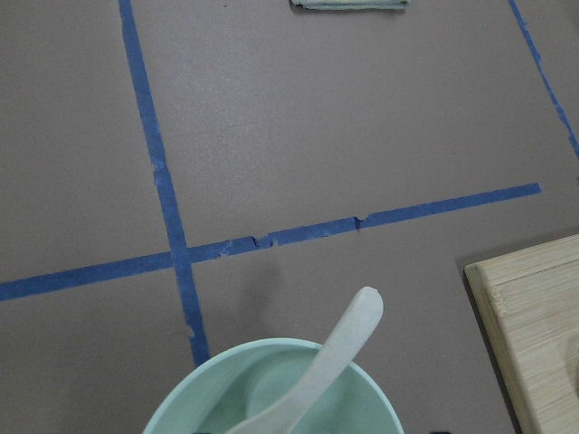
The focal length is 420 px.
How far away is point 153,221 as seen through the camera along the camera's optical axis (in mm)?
256

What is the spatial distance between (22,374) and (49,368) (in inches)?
0.49

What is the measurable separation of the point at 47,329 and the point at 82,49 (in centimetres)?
17.8

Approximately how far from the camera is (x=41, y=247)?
232 mm

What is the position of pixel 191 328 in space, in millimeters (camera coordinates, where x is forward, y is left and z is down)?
(245, 57, 64)

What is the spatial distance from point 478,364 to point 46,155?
0.317 m

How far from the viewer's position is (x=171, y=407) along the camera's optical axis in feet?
0.606

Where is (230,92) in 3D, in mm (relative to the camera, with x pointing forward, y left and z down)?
(300, 43, -90)

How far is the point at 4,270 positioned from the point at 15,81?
116 mm

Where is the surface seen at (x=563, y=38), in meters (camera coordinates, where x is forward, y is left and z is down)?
(0.458, -0.299, -0.199)

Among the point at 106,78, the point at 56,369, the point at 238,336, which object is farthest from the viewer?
the point at 106,78

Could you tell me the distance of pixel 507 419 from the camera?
0.297m

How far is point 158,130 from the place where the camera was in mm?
274

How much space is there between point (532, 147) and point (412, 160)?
0.138 metres

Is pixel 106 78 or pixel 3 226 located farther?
pixel 106 78

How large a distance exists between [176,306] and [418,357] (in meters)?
0.165

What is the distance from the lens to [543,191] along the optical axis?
0.377 metres

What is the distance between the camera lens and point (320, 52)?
338 millimetres

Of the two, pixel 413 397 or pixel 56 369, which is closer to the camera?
pixel 56 369

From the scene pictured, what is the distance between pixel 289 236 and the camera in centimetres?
28.2

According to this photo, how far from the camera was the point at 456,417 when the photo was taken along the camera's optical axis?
284mm

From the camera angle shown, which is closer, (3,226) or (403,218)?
(3,226)

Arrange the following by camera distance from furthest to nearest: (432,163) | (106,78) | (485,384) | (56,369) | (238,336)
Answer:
(432,163), (485,384), (106,78), (238,336), (56,369)
